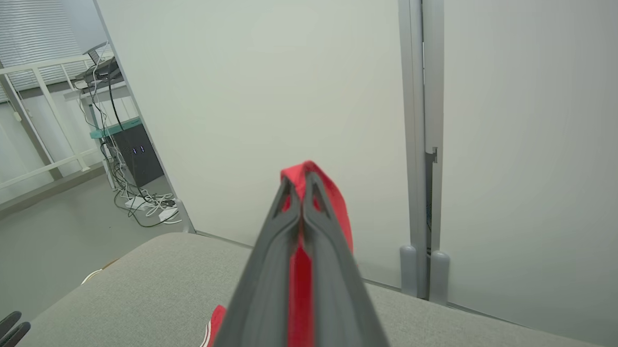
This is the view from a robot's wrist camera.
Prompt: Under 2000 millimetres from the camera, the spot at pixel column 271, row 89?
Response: yep

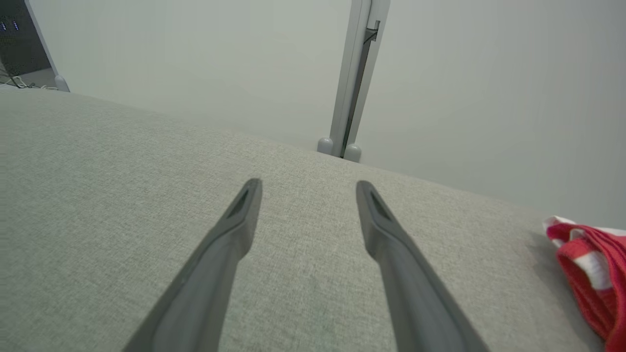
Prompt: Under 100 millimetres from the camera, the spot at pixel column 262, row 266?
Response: nope

